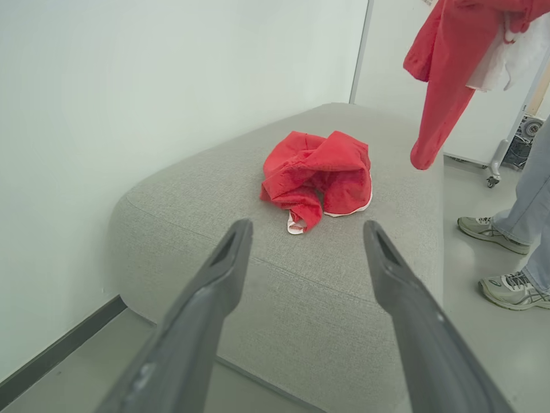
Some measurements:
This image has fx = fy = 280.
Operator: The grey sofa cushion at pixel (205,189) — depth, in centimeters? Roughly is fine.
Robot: 48
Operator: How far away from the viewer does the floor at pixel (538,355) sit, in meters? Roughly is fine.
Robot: 0.60
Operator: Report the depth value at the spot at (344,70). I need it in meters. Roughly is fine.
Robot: 1.36
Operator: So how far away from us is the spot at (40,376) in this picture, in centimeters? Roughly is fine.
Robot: 52
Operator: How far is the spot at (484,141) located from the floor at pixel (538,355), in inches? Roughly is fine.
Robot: 56
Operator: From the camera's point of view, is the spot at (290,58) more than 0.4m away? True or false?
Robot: true
